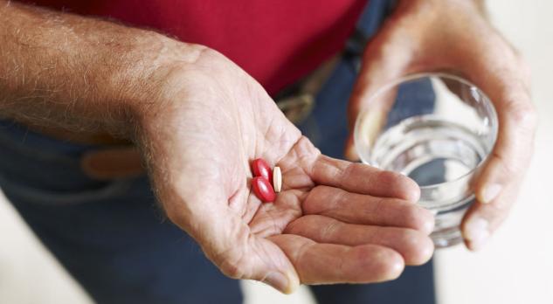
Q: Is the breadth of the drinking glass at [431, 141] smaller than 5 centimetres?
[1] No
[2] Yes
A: 1
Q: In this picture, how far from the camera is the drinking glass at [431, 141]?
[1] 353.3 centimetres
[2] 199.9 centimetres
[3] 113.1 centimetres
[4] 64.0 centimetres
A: 4
